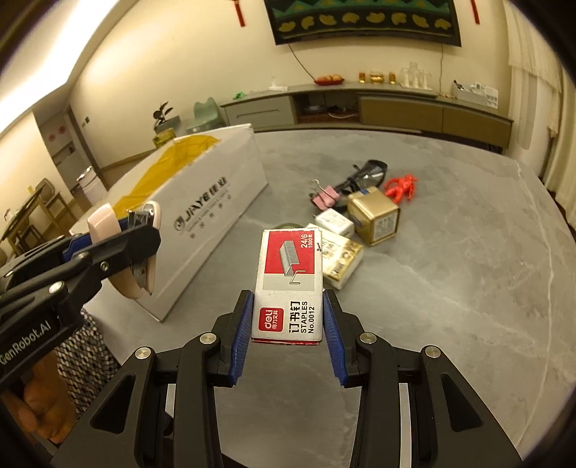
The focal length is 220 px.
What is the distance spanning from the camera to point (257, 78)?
1.61m

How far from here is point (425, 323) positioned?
17.7cm

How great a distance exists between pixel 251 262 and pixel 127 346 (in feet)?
0.71

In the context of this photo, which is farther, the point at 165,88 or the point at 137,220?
the point at 165,88

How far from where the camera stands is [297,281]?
121 millimetres

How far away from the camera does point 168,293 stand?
0.807 ft

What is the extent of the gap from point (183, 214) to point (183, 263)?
6.3cm

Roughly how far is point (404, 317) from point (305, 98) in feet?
5.99

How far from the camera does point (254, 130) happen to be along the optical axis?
5.535 feet

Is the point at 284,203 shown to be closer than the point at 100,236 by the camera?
No

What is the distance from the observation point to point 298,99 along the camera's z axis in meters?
1.46

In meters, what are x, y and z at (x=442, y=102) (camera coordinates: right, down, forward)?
(1.006, -0.871, 0.952)

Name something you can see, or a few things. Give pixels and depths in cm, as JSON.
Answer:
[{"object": "staple box", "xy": [288, 284], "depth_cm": 12.0}]

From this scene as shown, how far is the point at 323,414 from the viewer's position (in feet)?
0.47

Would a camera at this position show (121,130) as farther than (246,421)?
Yes

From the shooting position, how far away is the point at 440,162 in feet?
1.20

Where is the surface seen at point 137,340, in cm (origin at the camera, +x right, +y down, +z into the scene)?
(-19.7, 13.7, 22.4)

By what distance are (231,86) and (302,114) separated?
2.758ft
